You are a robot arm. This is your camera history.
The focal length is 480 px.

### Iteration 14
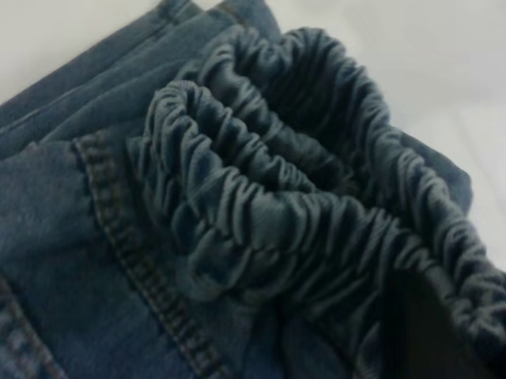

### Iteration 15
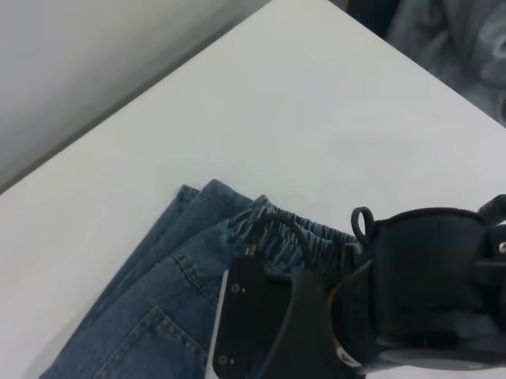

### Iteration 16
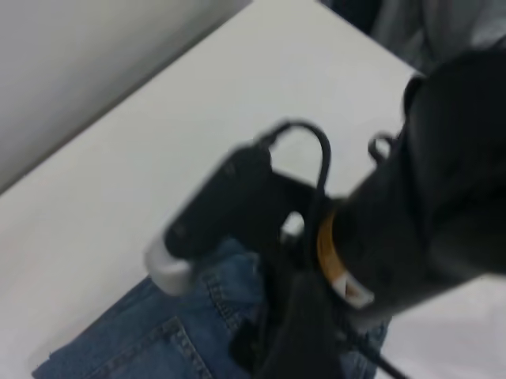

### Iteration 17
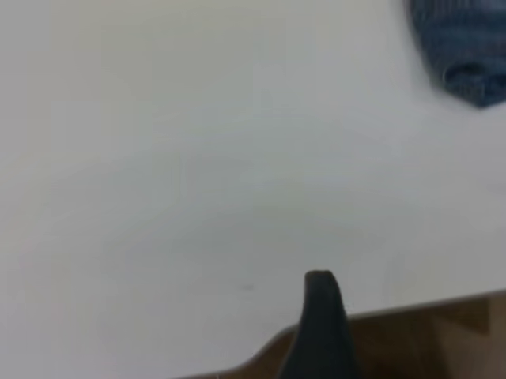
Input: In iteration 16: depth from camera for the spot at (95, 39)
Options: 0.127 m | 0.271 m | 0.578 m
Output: 0.578 m
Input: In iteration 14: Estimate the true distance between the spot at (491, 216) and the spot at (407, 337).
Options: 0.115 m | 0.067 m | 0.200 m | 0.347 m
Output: 0.200 m
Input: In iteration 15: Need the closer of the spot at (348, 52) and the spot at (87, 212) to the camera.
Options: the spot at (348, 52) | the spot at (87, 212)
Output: the spot at (87, 212)
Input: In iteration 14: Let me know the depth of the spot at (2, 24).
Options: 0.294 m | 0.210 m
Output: 0.210 m
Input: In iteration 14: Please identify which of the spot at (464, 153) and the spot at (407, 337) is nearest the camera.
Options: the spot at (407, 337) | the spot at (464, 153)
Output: the spot at (407, 337)
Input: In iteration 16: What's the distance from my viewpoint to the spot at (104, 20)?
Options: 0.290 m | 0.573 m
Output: 0.573 m
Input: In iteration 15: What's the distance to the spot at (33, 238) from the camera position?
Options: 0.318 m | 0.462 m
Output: 0.462 m
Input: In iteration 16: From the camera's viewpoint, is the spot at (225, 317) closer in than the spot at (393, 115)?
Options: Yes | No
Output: Yes
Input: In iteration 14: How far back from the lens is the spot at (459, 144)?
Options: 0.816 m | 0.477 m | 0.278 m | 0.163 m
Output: 0.278 m
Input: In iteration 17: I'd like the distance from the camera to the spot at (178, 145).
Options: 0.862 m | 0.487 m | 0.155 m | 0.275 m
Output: 0.487 m
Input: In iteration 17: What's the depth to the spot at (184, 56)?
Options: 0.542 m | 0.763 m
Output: 0.542 m
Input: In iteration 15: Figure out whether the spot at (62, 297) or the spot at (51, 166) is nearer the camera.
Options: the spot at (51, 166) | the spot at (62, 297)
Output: the spot at (62, 297)
